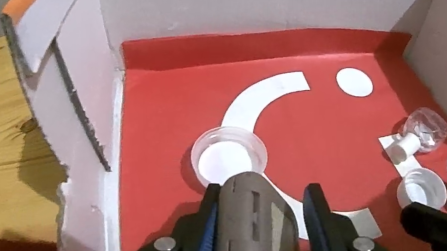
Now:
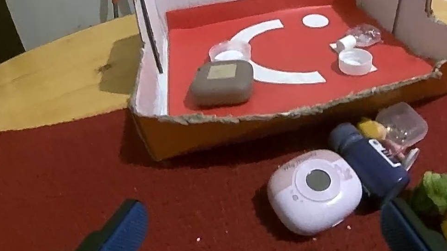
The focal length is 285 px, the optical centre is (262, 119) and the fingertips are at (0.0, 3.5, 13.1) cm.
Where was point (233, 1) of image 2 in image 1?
[235, 34]
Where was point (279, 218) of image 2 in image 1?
out of view
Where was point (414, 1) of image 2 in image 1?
out of view
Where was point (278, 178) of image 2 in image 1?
out of view
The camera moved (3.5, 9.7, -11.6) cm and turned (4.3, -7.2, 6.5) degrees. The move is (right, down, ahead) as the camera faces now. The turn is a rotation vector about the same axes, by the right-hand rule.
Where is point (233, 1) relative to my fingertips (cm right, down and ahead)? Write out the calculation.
Same point in image 1: (235, 34)
Lens distortion: too large to triangulate
Depth by eye: about 32.5 cm
Right of the camera: about -3.6 cm
Down from the camera: about -14.4 cm
From the fingertips = (right, down, depth) - fingertips = (-3.6, -14.4, 32.5) - (0.0, 3.5, 13.1) = (-3.6, -17.9, 19.4) cm
Between the fingers? no
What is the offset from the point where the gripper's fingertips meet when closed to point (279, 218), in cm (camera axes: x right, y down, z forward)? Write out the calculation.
Same point in image 1: out of view, so can't triangulate
Depth by eye: about 14.8 cm
Right of the camera: about 0.9 cm
Down from the camera: about 5.4 cm
From the fingertips = (right, down, depth) - fingertips = (0.9, 5.4, 14.8) - (0.0, 3.5, 13.1) = (0.9, 1.9, 1.7) cm
Between the fingers? no
